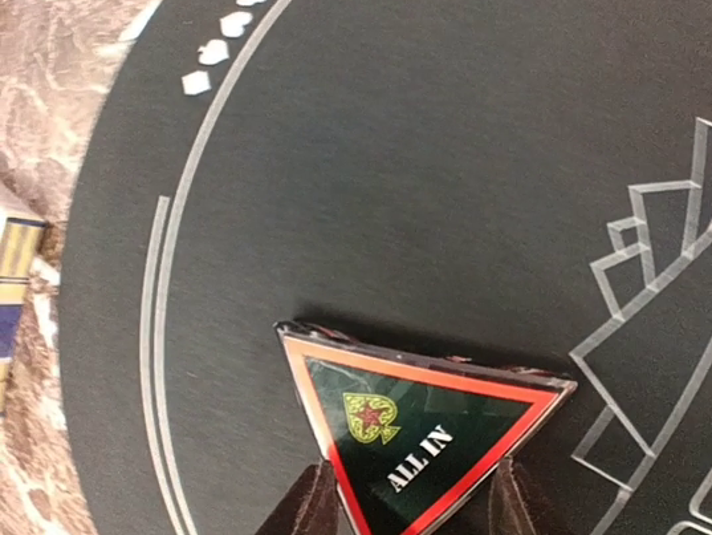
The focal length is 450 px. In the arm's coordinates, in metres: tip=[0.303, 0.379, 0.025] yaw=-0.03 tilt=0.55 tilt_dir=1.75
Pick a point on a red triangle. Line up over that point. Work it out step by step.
Red triangle: pixel (540, 400)
Spot straight below the gripper: (413, 485)
Offset right in the image ≈ 0.027 m
Offset up in the image ≈ 0.021 m
Image right, in the arm's axes = (cos(yaw), sin(yaw)) = (cos(-0.03), sin(-0.03)) = (1.000, -0.030)
Image up, in the arm's axes = (-sin(yaw), cos(yaw)) = (0.030, 1.000)
Move = offset right × image right + offset up × image up = 0.027 × (1.000, -0.030) + 0.021 × (0.030, 1.000) = (0.028, 0.020) m
Goal = tip + move = (0.303, 0.379) + (0.028, 0.020) = (0.331, 0.399) m
Distance to move = √(0.028² + 0.020²) = 0.034 m
Lined up before moving (within 0.02 m)? 0.034 ≥ 0.02, so no
